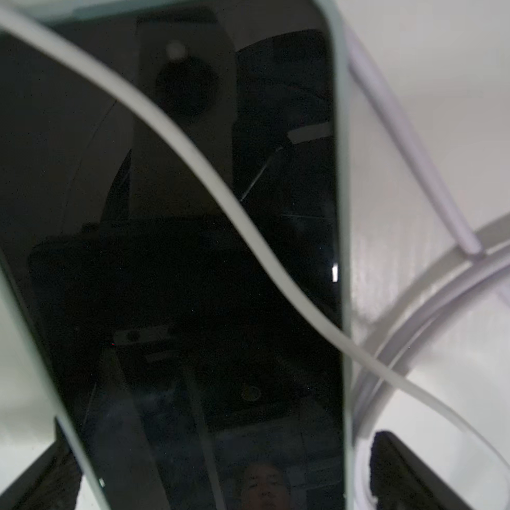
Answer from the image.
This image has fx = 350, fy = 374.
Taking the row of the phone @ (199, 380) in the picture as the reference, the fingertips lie below it.
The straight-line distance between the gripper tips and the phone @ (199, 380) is 2.3 centimetres.
